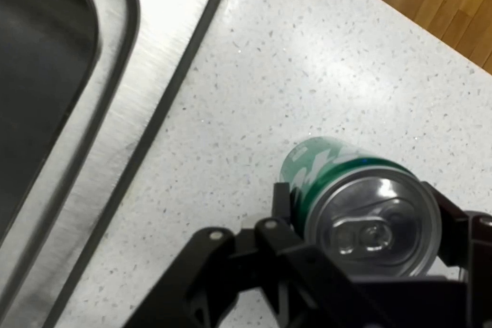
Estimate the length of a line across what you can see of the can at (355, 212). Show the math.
Actual span: about 6.9 cm
Opposite edges: (290, 186), (438, 246)
Apparent span = sqrt((438 - 290)^2 + (246 - 186)^2) = 160 px
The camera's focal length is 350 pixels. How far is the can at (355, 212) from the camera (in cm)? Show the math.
Distance = focal length * actual span / apparent span = 350 * 6.9 / 160 = 15.1 cm
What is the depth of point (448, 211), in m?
0.14
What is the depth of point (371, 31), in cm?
22.5
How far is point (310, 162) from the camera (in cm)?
17.0
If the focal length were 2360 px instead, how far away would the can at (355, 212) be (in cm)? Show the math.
Distance = focal length * actual span / apparent span = 2360 * 6.9 / 160 = 101.8 cm
